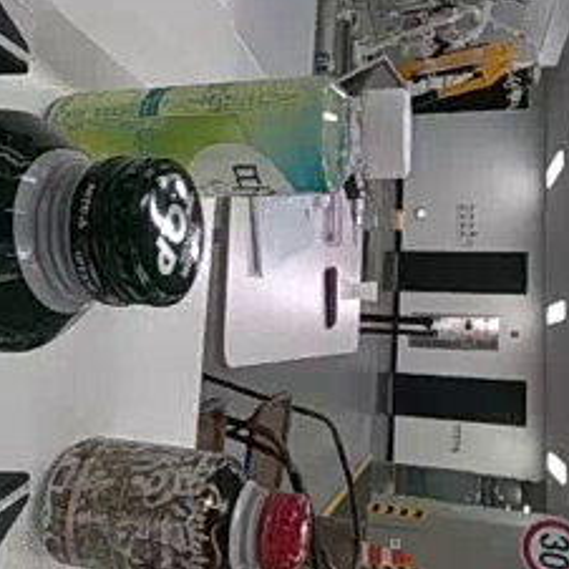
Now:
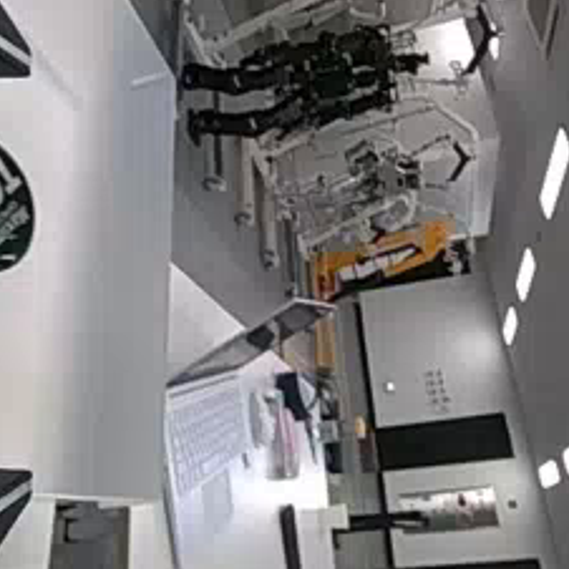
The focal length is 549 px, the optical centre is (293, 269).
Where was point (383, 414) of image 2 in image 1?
[410, 238]
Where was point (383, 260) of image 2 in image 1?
[439, 80]
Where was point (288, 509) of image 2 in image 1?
[332, 270]
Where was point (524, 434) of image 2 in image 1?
[542, 274]
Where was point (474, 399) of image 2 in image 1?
[500, 236]
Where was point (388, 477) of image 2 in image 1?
[404, 296]
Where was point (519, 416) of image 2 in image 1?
[541, 257]
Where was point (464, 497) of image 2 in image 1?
[471, 322]
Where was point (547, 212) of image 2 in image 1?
out of view
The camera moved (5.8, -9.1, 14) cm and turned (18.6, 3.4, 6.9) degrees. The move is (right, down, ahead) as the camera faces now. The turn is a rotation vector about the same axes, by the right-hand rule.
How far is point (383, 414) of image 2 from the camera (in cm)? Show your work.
In image 1: (410, 238)
Lens distortion: small
Without the rotation = (410, 238) rotated by (-18.6, -3.4, -6.9) degrees = (386, 406)
Disparity in y = 406 - 414 = -8 px, too small to triangulate
Estimated depth ≈ 811.5 cm
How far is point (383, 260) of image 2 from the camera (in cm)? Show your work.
In image 1: (439, 80)
Lens distortion: small
Without the rotation = (439, 80) rotated by (-18.6, -3.4, -6.9) degrees = (385, 253)
Disparity in y = 253 - 260 = -7 px, too small to triangulate
Estimated depth ≈ 608.9 cm
